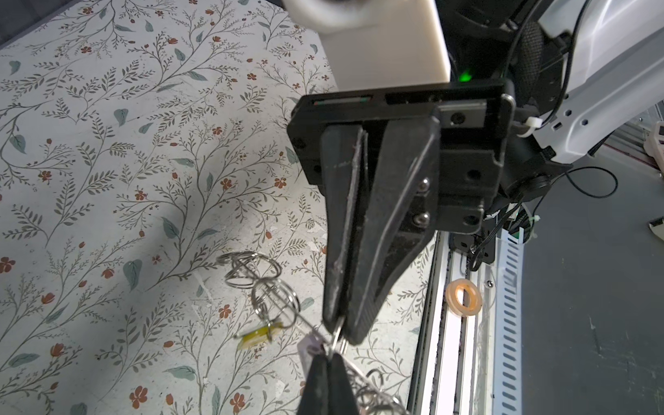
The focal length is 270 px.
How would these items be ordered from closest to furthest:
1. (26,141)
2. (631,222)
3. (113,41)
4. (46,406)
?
(46,406) → (26,141) → (113,41) → (631,222)

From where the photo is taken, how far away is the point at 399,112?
0.122 meters

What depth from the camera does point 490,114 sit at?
0.119 meters

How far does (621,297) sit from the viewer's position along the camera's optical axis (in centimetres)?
44.8

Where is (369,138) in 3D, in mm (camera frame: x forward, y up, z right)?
(128, 30, 17)

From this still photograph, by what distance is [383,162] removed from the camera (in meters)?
0.114

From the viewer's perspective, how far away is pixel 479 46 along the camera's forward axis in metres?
0.166

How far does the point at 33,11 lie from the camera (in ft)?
1.472

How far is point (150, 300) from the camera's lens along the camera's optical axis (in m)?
0.303

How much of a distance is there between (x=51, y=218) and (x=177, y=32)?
1.176 feet

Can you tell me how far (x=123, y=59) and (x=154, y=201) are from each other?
0.257m

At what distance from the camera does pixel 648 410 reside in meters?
0.374

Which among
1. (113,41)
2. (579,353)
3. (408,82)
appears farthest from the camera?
(113,41)

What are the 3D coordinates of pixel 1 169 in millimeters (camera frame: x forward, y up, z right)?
(328, 43, -406)

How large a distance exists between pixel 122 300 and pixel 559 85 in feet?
1.474

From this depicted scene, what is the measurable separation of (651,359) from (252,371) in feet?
1.879

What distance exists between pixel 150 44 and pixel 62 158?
23.7cm

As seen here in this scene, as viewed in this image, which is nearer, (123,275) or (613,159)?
(123,275)

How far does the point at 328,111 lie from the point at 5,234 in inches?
16.04

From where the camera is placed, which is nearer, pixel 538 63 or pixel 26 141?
pixel 538 63

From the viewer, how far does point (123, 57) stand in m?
0.443

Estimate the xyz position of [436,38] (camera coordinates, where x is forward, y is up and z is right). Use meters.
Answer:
(0.116, 0.066, 0.043)

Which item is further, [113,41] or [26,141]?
[113,41]
